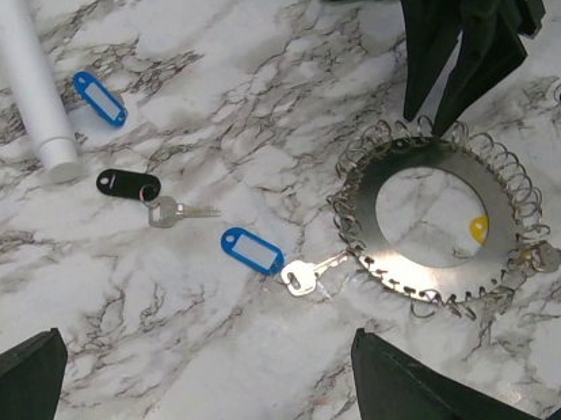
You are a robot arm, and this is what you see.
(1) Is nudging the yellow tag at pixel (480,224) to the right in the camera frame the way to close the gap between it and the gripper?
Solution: no
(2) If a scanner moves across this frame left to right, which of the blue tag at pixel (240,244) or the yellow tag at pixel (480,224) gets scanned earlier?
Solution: the blue tag
